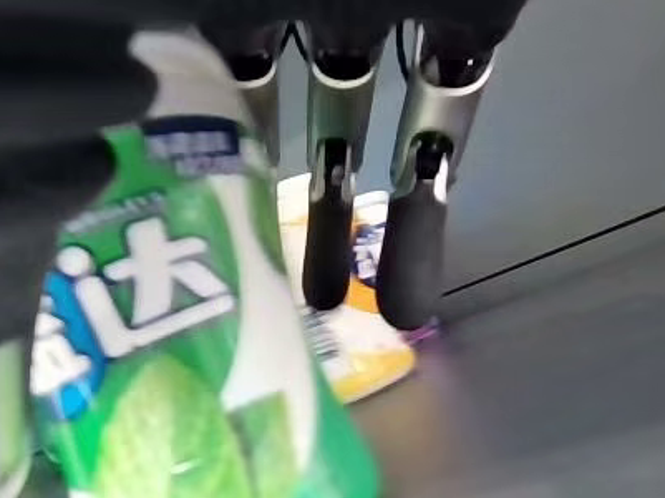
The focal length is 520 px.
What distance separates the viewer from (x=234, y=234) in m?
0.087

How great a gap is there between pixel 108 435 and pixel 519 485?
80 mm

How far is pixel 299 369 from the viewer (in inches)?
3.42

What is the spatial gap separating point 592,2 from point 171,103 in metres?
0.275

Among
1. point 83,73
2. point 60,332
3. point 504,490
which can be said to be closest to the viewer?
point 83,73

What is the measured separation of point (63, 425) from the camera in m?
0.079

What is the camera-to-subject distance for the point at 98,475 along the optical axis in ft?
0.256

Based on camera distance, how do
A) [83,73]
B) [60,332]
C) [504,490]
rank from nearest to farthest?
[83,73] → [60,332] → [504,490]

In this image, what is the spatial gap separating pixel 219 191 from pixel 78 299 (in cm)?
2.9

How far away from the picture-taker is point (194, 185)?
86 mm

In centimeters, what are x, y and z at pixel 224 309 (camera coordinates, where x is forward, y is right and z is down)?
(8.4, -1.8, 1.0)

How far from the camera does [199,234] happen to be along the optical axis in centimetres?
8.5

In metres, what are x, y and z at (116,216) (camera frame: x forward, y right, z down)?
(0.082, -0.035, -0.005)

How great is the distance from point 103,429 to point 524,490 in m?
0.080

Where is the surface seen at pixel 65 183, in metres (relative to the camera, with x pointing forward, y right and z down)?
(0.059, -0.031, -0.008)

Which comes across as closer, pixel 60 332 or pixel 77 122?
pixel 77 122

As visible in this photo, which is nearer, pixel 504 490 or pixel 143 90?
pixel 143 90

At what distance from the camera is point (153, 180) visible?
0.084 m

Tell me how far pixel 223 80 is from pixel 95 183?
43mm

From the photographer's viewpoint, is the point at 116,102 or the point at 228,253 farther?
the point at 228,253

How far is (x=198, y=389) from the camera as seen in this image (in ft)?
0.264

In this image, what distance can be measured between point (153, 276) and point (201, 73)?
0.038 meters

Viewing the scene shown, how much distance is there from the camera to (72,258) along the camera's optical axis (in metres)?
0.080
